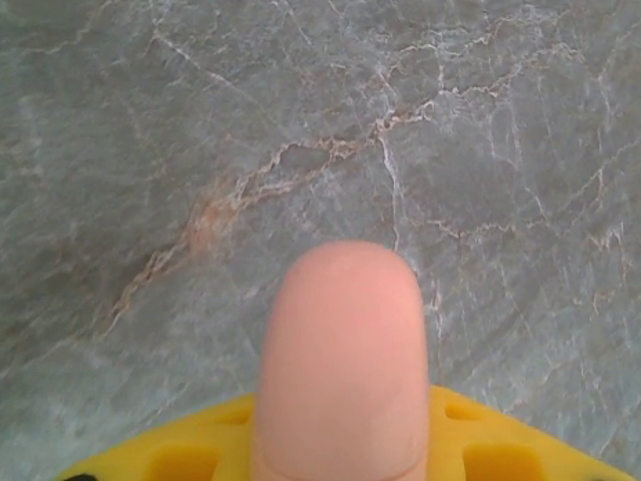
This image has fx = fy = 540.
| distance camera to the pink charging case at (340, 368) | 5.8 cm |
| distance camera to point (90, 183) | 11.5 cm |
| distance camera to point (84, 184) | 11.4 cm |
